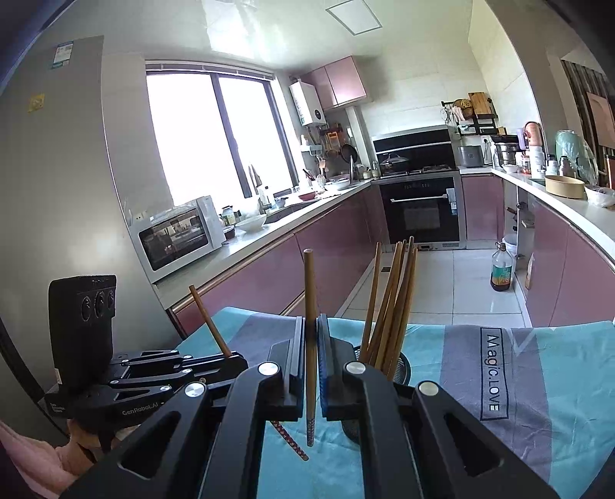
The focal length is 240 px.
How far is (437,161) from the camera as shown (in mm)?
1977

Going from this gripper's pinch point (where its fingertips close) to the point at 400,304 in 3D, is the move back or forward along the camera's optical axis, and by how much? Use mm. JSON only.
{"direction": "forward", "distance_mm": 80}

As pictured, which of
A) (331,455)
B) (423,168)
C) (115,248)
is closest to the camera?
(331,455)

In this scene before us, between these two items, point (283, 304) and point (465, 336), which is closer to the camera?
point (465, 336)

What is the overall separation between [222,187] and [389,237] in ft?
5.471

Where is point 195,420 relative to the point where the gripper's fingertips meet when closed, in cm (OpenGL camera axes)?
(-3.2, -0.6, 8.1)

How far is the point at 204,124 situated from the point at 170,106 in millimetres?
315

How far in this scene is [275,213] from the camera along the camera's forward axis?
5.193 ft

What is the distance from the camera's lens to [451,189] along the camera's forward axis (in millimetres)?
1756

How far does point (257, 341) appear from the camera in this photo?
1.429 feet

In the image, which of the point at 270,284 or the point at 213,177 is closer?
the point at 270,284

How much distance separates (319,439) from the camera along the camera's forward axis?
0.223 m

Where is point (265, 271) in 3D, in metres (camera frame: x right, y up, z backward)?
(-0.182, -0.027, -0.968)

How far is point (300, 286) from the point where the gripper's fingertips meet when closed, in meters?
1.053

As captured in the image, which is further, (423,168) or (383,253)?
(383,253)

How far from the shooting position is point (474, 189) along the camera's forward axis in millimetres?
1632

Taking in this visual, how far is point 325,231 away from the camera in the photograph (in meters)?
1.422

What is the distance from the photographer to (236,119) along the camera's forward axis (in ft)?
5.397

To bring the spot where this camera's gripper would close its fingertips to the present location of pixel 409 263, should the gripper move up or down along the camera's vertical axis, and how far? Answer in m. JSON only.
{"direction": "up", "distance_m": 0.038}

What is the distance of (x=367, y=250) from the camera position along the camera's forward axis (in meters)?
2.095

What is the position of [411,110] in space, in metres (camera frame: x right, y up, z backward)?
(1.119, 1.679, -1.978)

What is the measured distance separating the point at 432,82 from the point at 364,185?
1509 mm

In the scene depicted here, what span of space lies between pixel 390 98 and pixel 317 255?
2101 mm

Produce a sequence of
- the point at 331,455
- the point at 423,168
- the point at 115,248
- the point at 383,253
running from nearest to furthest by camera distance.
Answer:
the point at 331,455 < the point at 115,248 < the point at 423,168 < the point at 383,253

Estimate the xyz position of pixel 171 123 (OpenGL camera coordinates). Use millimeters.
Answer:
(-909, 940, -1156)

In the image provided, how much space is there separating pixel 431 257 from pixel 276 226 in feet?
5.238

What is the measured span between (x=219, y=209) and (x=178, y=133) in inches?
25.09
